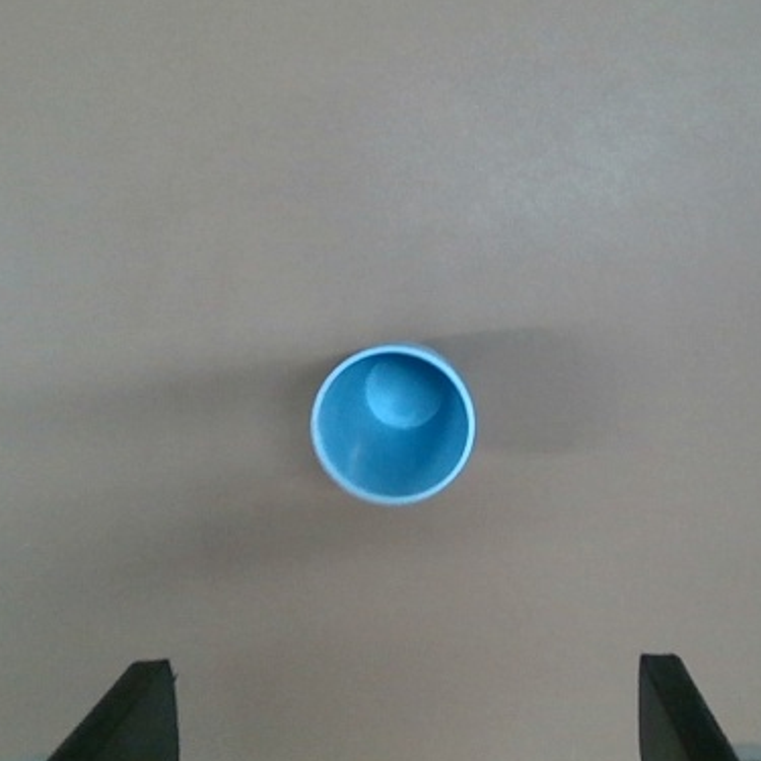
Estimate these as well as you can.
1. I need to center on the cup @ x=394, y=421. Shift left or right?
My answer: left.
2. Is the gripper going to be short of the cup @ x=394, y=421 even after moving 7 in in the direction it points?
yes
